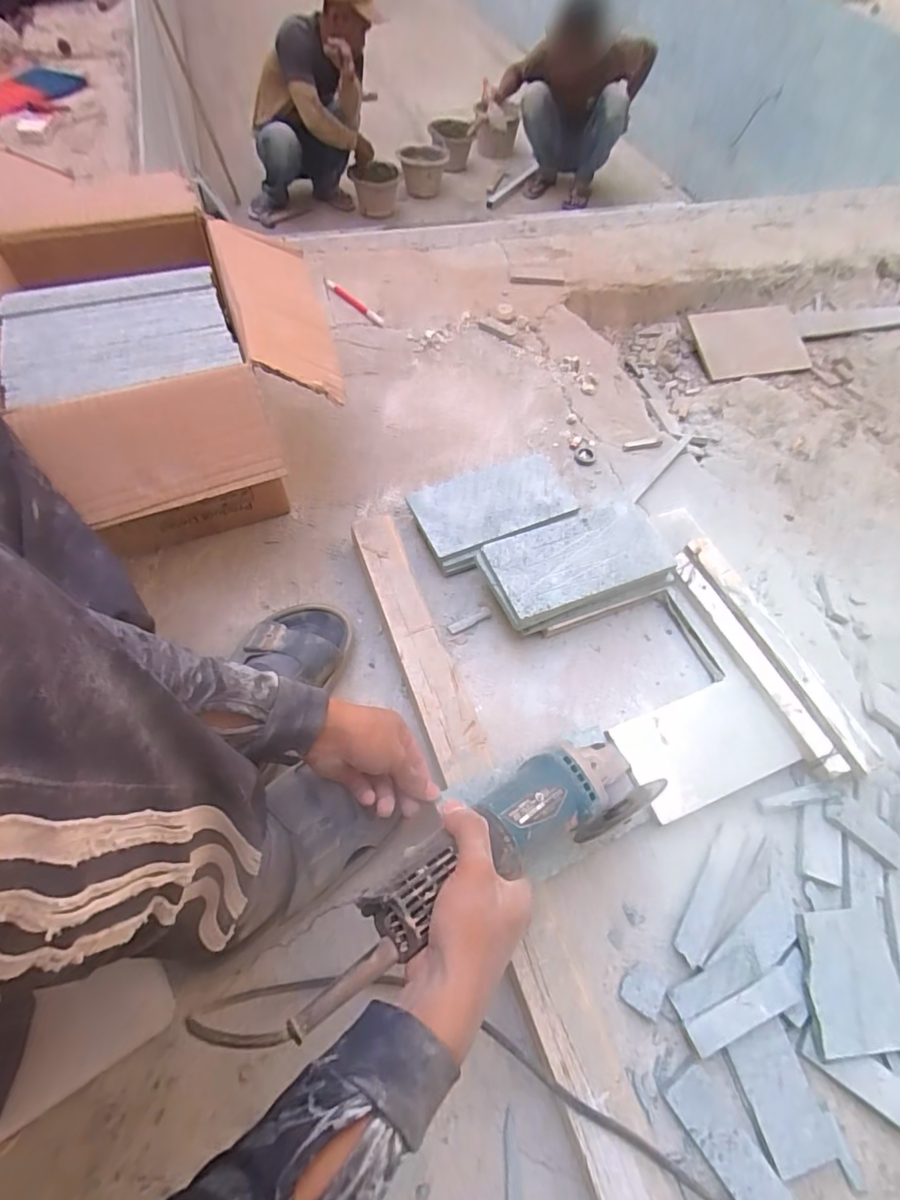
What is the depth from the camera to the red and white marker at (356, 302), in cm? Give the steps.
Opposite edges: (324, 280), (384, 326)
Physical size across the view: about 12.9 cm
Apparent size = sqrt((384 - 324)^2 + (326 - 280)^2) = 76 px
Focal length: about 540 px
Distance = focal length * physical size / apparent size = 540 * 12.9 / 76 = 91.7 cm
